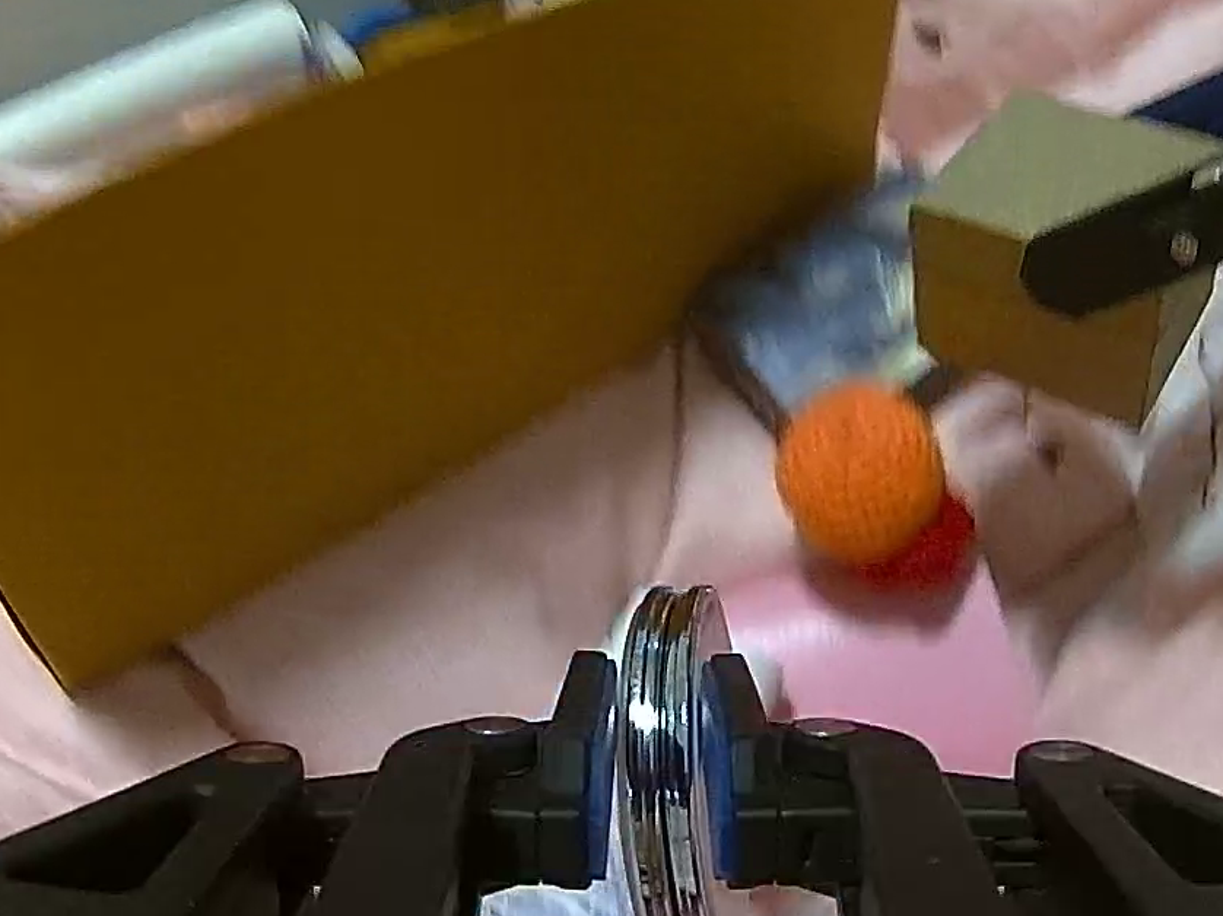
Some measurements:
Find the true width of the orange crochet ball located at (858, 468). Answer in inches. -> I'd put it at 1.6 in.
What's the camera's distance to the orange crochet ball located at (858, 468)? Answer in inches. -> 10.4 in from the camera.
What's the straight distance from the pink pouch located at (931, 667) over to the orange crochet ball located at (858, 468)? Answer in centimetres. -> It comes to 5.9 cm.
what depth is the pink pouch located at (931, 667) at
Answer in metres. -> The depth is 0.276 m.
